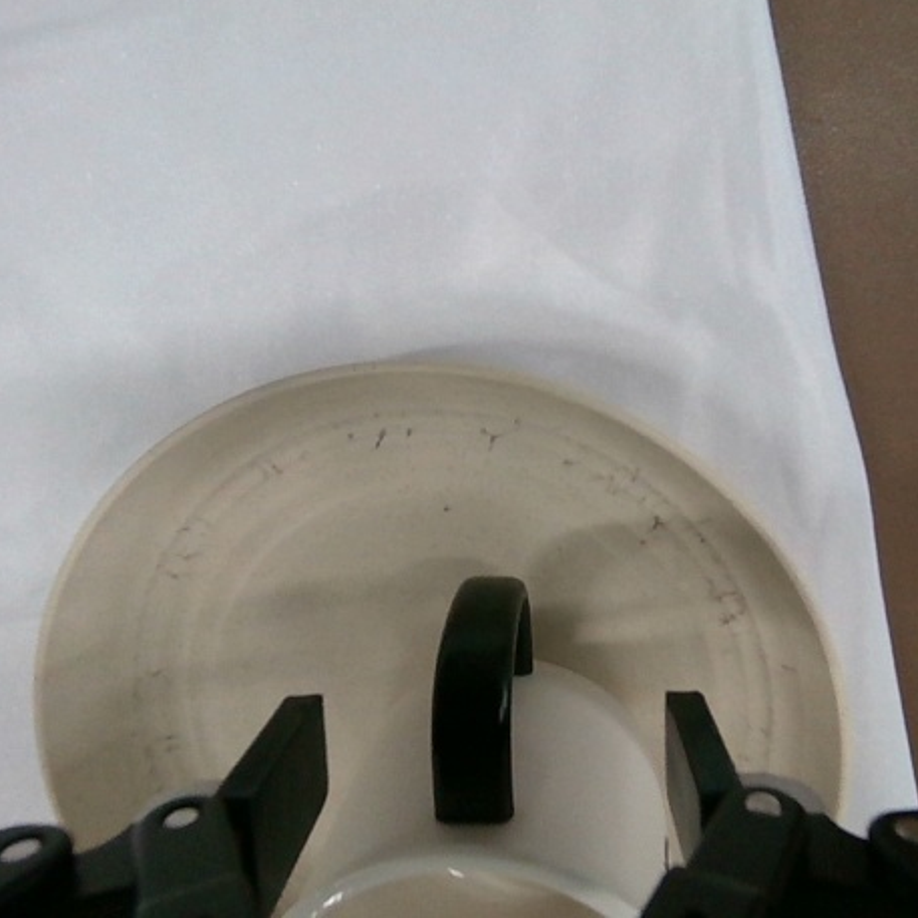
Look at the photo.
My fingers vs the gray plate at column 300, row 515: how far apart, left to right?
5.9 cm left

left or right for the mug at column 579, row 760
Right

Vertically, in the tool's frame, how far is it from the tool tip's line to the gray plate at column 300, row 515?
3.1 cm up

How far in front of the tool tip does the gray plate at column 300, row 515 sit along the gripper's axis, ignoring sideways offset?
6.2 cm

